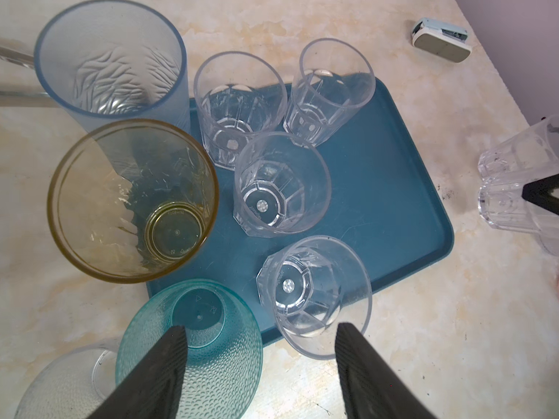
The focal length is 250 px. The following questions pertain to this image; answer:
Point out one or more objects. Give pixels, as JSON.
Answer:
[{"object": "amber glass", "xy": [132, 200]}, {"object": "teal glass", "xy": [227, 370]}]

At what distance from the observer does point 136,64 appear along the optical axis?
178 mm

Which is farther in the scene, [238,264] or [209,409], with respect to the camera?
[238,264]

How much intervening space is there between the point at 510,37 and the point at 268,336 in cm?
70.4

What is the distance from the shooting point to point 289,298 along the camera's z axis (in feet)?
0.89

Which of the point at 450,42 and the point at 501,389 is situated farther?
the point at 450,42

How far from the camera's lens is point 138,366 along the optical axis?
71 millimetres

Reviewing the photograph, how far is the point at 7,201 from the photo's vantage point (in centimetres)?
21.1

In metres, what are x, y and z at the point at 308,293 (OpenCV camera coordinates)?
(0.030, 0.083, 0.268)

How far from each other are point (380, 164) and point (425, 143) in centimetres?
10.1

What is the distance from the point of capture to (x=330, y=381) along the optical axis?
10.66 inches

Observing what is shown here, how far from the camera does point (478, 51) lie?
20.03 inches

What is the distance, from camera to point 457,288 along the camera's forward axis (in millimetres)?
352

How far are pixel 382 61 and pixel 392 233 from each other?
0.27m

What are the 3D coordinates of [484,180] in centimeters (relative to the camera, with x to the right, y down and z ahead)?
(31.9, -4.3, 41.5)

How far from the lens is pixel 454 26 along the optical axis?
18.23 inches

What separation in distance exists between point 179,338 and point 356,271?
15.4cm

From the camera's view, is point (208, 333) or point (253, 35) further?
point (253, 35)
